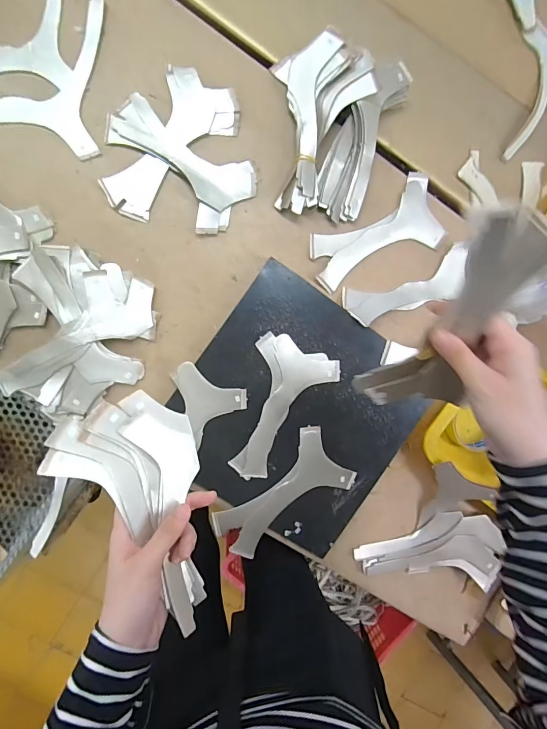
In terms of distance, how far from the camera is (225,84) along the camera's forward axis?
486mm

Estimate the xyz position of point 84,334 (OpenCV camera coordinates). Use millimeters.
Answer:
(-230, -36, 466)

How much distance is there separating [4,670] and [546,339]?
176.9 cm

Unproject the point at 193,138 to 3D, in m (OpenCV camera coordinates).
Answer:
(-0.101, -0.287, 0.486)

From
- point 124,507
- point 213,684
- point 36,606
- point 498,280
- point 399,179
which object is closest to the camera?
point 498,280

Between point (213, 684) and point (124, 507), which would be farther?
point (213, 684)

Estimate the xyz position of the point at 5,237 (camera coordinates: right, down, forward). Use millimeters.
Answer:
(-322, -153, 462)

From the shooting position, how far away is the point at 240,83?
0.487 meters

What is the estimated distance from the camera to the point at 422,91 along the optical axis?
1.729ft

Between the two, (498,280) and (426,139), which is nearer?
(498,280)

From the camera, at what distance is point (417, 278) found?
0.533m

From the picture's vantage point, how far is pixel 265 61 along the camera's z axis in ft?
1.632

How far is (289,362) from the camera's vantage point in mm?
503

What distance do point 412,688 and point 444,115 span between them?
1.793 meters

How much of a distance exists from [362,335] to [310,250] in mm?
134

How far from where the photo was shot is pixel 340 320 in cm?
51.0

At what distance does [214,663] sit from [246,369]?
14.10 inches

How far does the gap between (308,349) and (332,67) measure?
0.344m

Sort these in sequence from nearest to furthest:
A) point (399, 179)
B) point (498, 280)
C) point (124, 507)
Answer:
point (498, 280) < point (124, 507) < point (399, 179)

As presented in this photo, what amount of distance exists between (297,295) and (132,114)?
0.301 m

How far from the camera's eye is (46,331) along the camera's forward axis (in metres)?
0.492

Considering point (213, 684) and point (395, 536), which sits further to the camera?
point (395, 536)

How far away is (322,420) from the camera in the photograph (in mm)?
521
